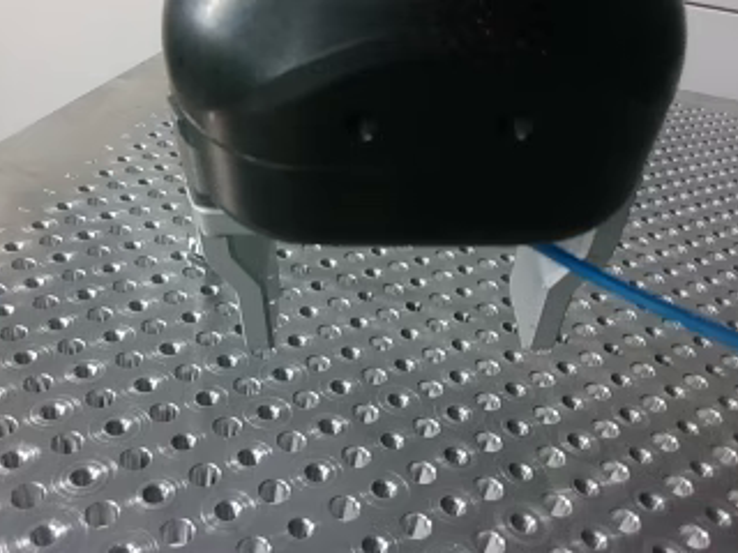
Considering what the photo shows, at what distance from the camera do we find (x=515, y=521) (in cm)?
19.8

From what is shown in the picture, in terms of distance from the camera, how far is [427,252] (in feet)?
1.078

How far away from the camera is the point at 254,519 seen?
0.601 ft

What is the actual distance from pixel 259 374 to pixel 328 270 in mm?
77

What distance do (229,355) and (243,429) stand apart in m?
0.036

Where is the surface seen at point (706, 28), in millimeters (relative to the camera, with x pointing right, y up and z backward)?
(497, 365, -1063)

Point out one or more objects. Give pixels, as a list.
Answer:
- blue cable [683,323]

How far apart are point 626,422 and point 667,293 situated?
0.355 ft

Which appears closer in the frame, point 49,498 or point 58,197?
point 49,498

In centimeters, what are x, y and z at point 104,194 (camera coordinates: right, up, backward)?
(-12.3, 3.8, -32.5)

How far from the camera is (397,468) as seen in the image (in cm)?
20.8

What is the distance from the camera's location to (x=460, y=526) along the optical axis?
7.61 inches

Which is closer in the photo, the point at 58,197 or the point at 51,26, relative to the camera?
the point at 58,197

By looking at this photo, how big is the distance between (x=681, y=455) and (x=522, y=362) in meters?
0.061

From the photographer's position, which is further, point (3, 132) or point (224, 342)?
point (3, 132)

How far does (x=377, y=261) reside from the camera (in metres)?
0.312

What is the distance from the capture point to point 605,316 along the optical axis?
11.93 inches

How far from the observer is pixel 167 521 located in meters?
0.178
